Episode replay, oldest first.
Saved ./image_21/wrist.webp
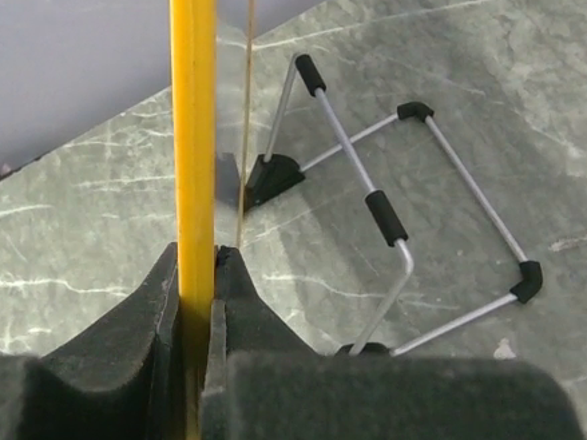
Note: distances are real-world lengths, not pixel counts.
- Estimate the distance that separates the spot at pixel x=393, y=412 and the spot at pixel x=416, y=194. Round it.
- The direct distance between the spot at pixel x=393, y=412 and the spot at pixel x=416, y=194 works out to 38 cm.
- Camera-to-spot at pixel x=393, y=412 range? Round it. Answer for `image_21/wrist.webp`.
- In camera coordinates, the spot at pixel x=393, y=412 has a depth of 4 cm.
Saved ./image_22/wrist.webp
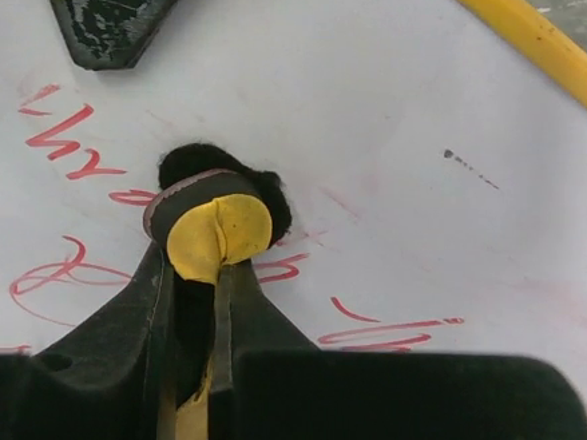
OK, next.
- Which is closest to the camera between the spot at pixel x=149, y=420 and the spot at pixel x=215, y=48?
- Between the spot at pixel x=149, y=420 and the spot at pixel x=215, y=48, the one that comes first in depth is the spot at pixel x=149, y=420.
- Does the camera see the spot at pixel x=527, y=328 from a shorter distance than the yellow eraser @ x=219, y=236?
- no
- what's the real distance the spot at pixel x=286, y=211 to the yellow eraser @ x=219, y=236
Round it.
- The distance separating the spot at pixel x=286, y=211 and the yellow eraser @ x=219, y=236 is roughly 2 cm.
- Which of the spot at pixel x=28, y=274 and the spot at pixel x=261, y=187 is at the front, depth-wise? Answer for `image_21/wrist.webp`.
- Of the spot at pixel x=28, y=274 and the spot at pixel x=261, y=187, the camera is closer to the spot at pixel x=261, y=187.
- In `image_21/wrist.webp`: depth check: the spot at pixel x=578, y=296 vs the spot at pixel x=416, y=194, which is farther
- Comparing how far the spot at pixel x=578, y=296 and the spot at pixel x=416, y=194 are from the camera, the farther is the spot at pixel x=416, y=194.
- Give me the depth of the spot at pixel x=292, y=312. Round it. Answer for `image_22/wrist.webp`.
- As far as I can tell, the spot at pixel x=292, y=312 is 17 cm from the camera.
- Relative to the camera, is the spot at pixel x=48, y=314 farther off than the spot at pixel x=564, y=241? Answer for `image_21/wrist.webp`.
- yes
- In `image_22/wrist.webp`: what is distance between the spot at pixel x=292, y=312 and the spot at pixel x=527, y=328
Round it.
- From the spot at pixel x=292, y=312 to the spot at pixel x=527, y=328 it is 6 cm.
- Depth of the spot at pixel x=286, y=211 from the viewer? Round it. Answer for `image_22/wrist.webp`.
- Seen from the camera, the spot at pixel x=286, y=211 lies at a depth of 14 cm.
